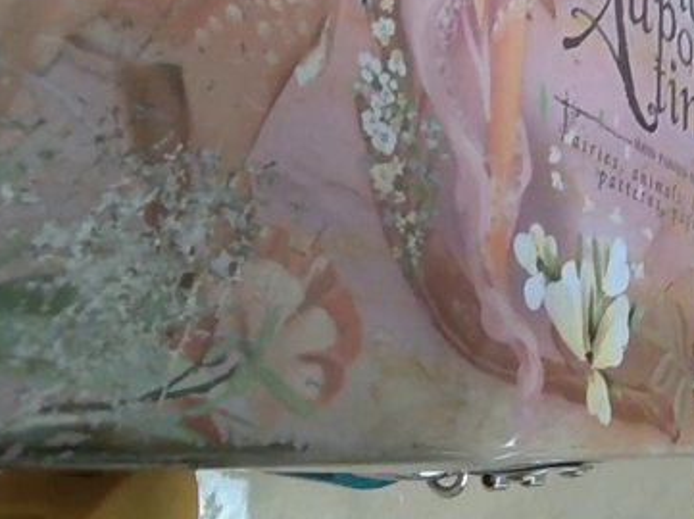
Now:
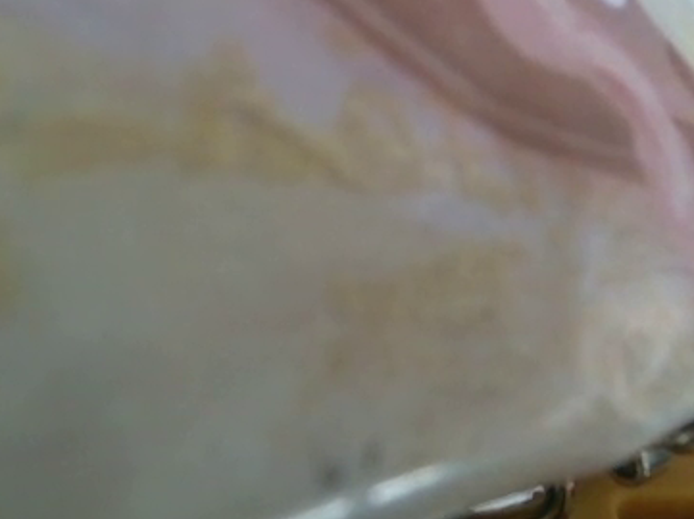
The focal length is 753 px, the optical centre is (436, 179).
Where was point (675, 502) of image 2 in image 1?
on the gripper
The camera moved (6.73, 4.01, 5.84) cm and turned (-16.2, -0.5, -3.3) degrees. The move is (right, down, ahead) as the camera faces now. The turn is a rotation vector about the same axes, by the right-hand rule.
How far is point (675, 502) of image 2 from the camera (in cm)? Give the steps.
Same point in image 1: it moves with the camera, so can't triangulate
Depth by eye ≈ 6.8 cm
